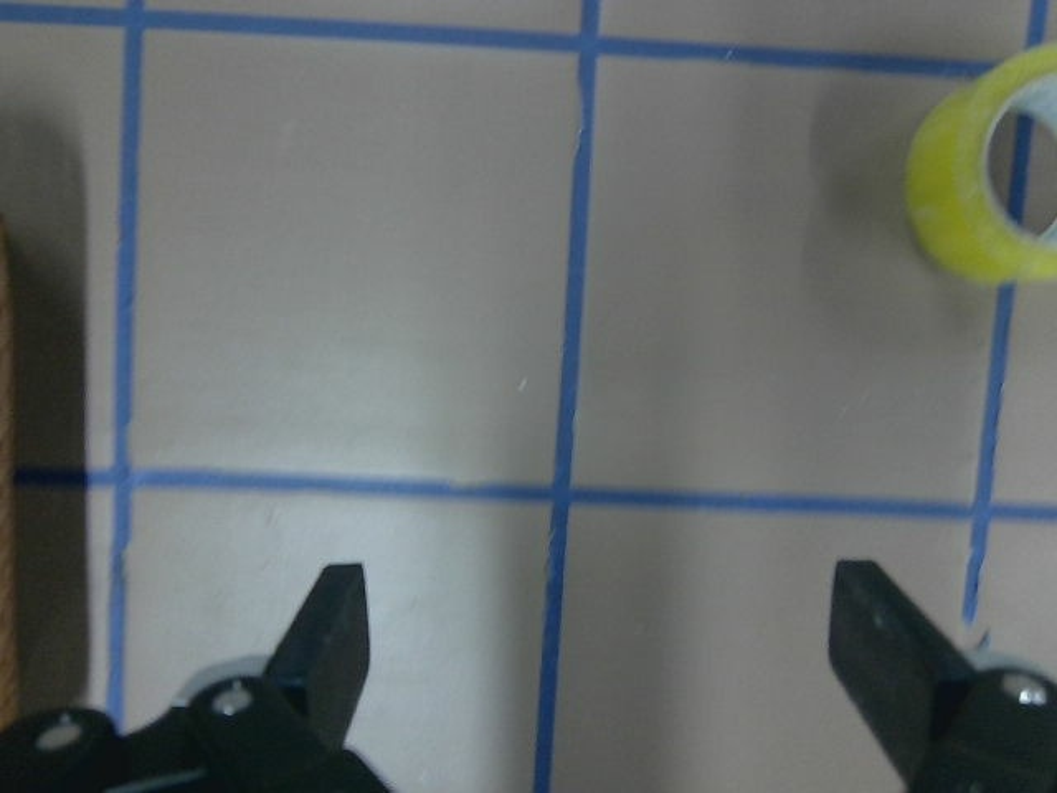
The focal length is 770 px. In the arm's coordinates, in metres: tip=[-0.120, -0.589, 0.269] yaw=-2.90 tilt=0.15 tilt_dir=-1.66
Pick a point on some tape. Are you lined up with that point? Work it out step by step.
Tape: at (966, 230)
Spot straight below the gripper: (551, 431)
Offset right in the image ≈ 0.205 m
Offset up in the image ≈ 0.100 m
Image right, in the arm's axes = (cos(yaw), sin(yaw)) = (cos(-2.90), sin(-2.90)) = (-0.971, -0.239)
Image up, in the arm's axes = (-sin(yaw), cos(yaw)) = (0.239, -0.971)
Move = offset right × image right + offset up × image up = 0.205 × (-0.971, -0.239) + 0.100 × (0.239, -0.971) = (-0.175, -0.146) m
Goal = tip + move = (-0.120, -0.589) + (-0.175, -0.146) = (-0.295, -0.735) m
Length of the move = √((-0.175)² + (-0.146)²) = 0.228 m
Lined up (within 0.02 m)? 0.228 ≥ 0.02, so no
